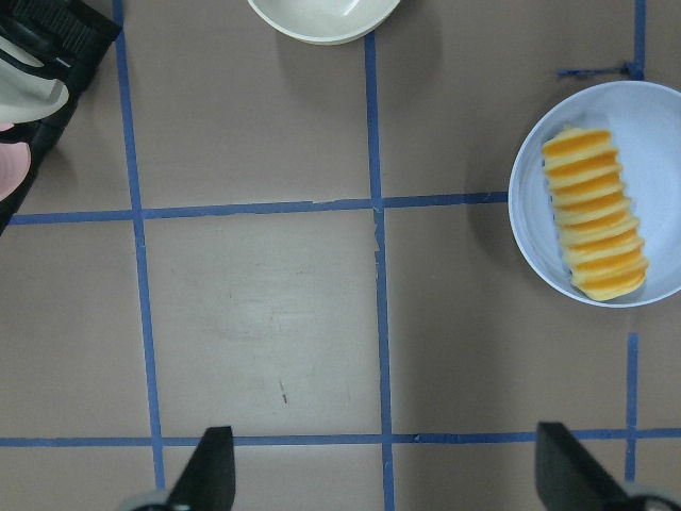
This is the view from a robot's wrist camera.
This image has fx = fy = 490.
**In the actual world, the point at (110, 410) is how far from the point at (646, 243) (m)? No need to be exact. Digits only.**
0.56

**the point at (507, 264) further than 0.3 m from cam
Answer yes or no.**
Yes

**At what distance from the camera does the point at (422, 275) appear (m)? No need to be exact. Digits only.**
0.48

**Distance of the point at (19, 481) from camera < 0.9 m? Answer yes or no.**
Yes

